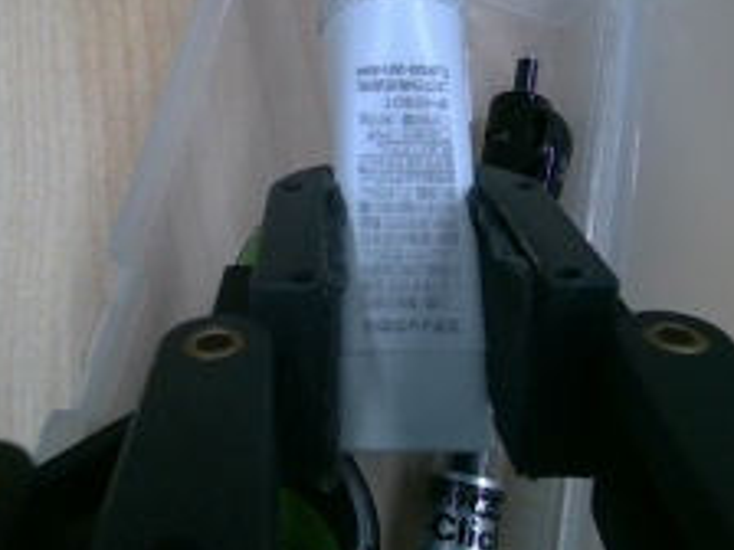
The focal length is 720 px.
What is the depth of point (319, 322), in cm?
6.7
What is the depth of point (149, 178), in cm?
12.4
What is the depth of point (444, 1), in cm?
8.7
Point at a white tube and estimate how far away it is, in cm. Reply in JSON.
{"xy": [414, 410], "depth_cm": 7.5}
